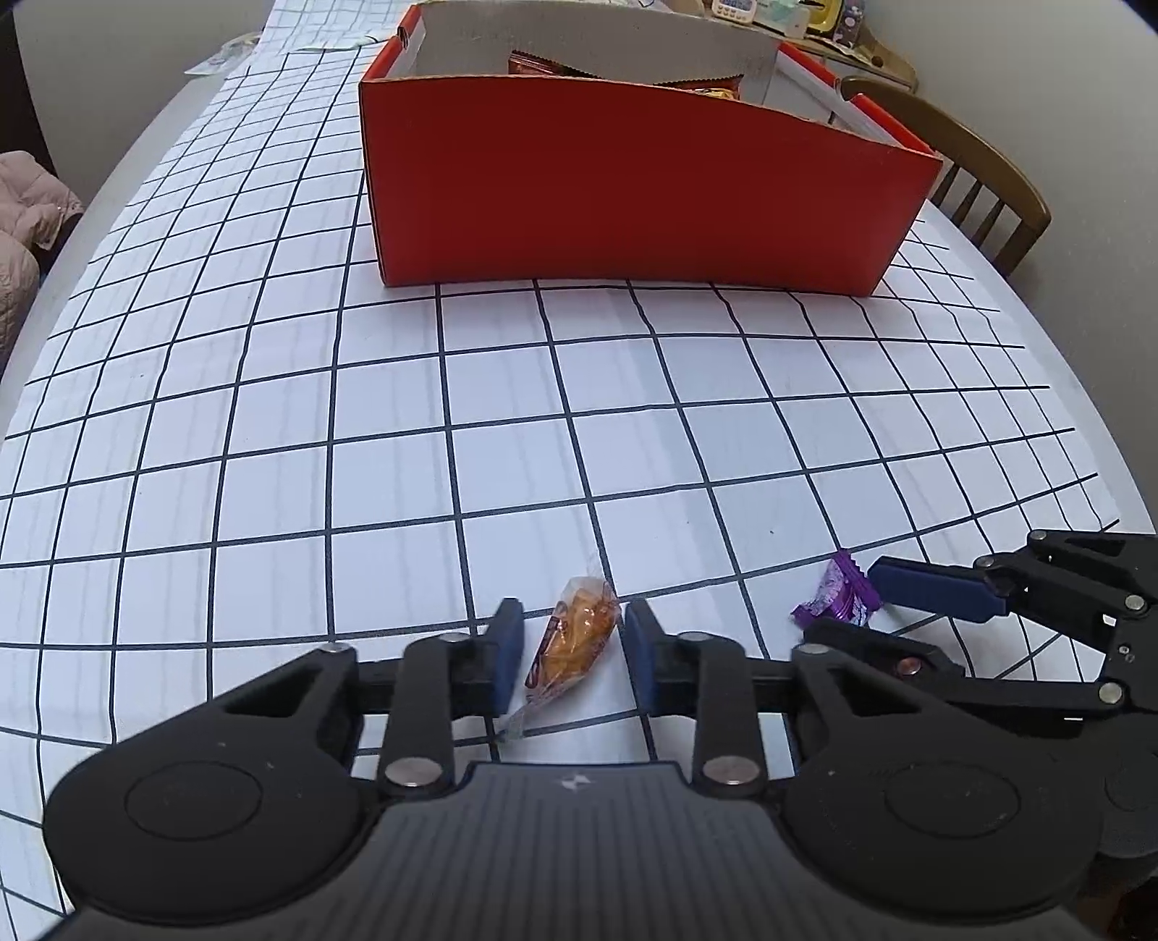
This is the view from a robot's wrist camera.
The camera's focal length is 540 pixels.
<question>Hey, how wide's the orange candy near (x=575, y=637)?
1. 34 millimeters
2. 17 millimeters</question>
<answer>2</answer>
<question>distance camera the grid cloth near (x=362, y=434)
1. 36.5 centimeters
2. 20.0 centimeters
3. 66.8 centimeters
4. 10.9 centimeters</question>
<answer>2</answer>
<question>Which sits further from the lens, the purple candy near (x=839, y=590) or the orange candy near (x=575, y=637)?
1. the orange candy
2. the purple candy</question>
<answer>2</answer>
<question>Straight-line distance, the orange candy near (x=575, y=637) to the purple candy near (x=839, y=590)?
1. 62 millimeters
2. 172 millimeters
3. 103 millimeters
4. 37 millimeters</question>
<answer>3</answer>
